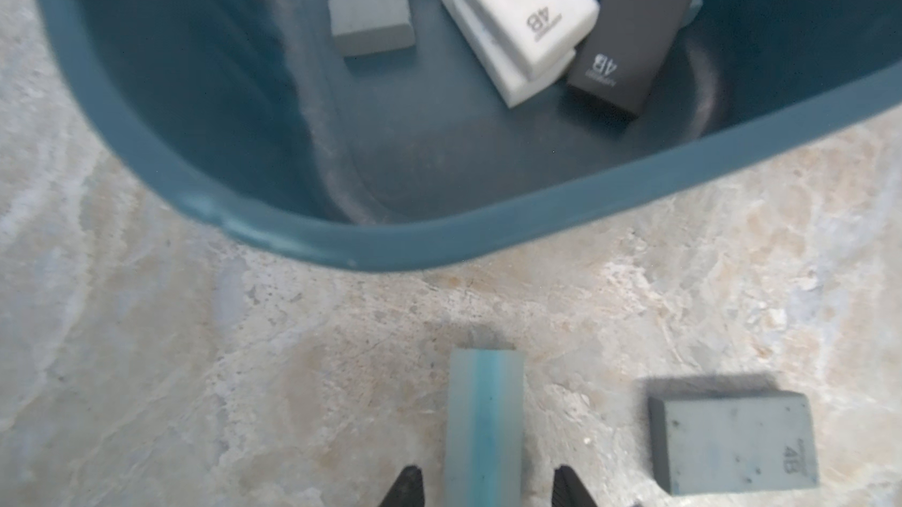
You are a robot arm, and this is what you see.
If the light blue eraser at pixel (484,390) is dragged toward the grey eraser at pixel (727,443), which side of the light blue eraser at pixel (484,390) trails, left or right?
left
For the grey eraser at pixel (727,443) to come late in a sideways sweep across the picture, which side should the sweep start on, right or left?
left
